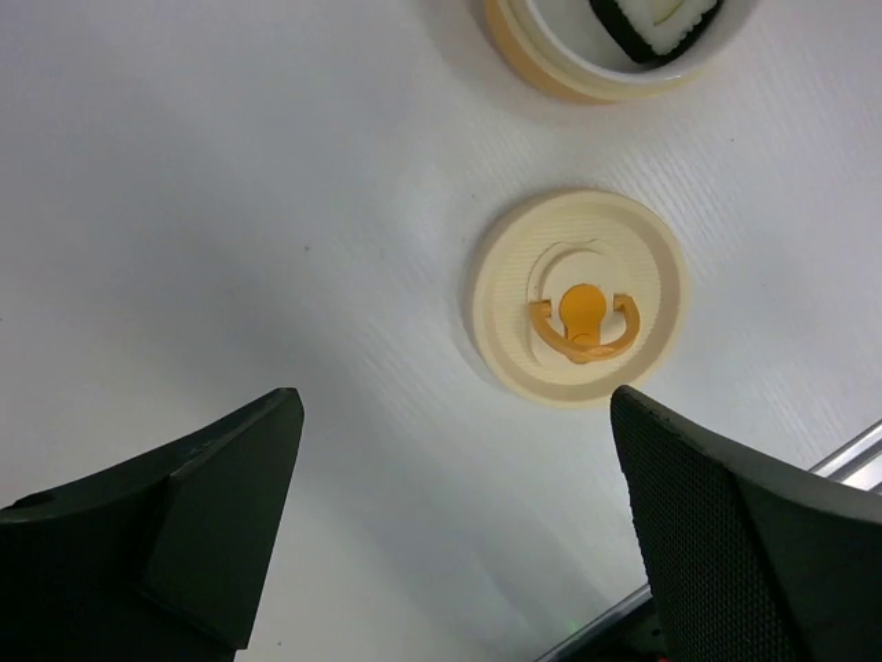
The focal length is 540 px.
If you want to line up with the cream round plastic lid, is it a left or a right move?
(a) left
(b) right
b
By how much, and which way, is the sushi roll off to the side of the gripper?
(a) 84 mm to the right
(b) 84 mm to the left
a
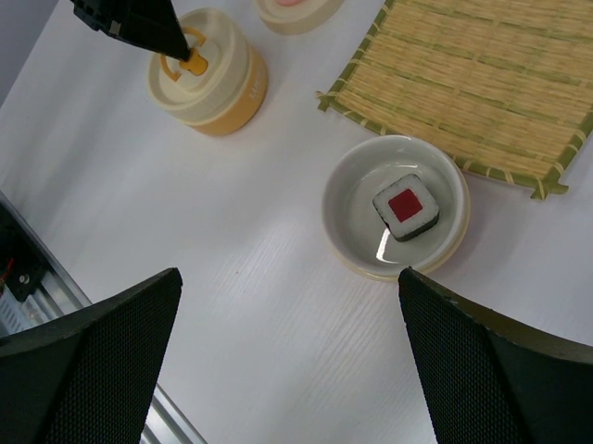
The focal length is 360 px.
If you want to line up with the small white bowl at (363,242), is it a left or a right move?
(a) right
(b) left
a
By how much, and which way, is the cream round plastic lid at (284,16) off to the side of the gripper?
8 mm to the left.
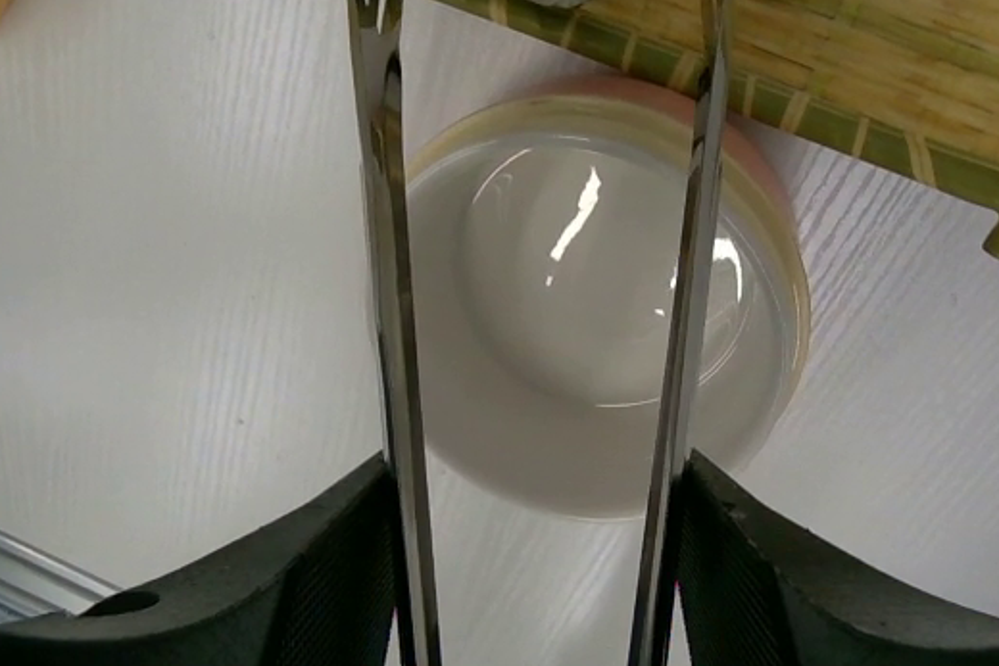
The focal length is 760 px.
By how much, and which way, is the white bowl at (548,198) off to the side of the gripper?
2 mm to the right.
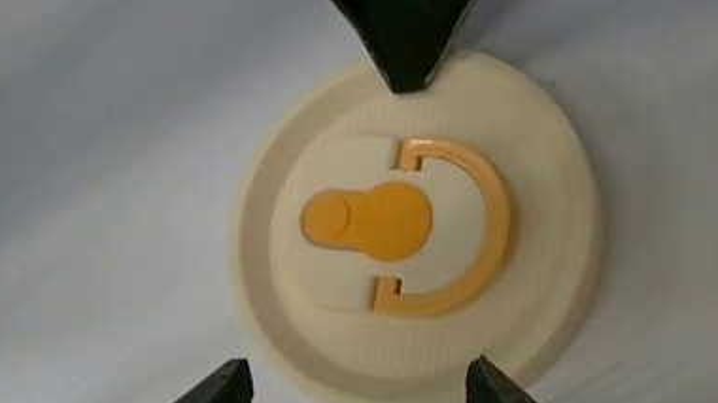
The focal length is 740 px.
By how much, and which way, is the cream round plastic lid at (418,231) off to the side of the gripper?
17 mm to the right.
